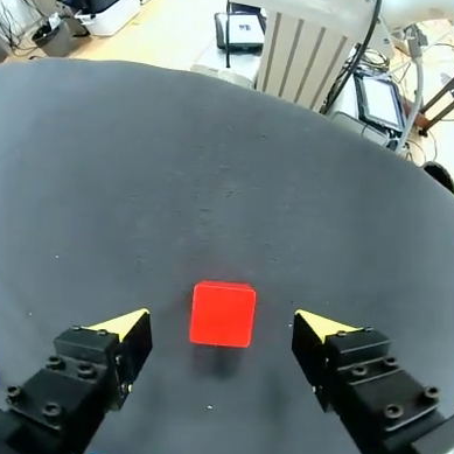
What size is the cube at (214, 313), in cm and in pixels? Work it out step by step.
Physical size ≈ 3.0 cm
Endpoints: (191, 311), (253, 317)
Size in the image = √((253 - 191)² + (317 - 311)²) = 62 px
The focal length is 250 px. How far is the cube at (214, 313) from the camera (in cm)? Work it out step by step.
Depth = focal length × physical size / size in the image = 250 × 3.0 / 62 = 12.1 cm
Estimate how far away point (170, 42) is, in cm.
112.0
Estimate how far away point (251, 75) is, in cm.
68.3
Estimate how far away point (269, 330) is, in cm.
13.9
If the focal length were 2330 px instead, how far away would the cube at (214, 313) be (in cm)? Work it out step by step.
Depth = focal length × physical size / size in the image = 2330 × 3.0 / 62 = 112.7 cm
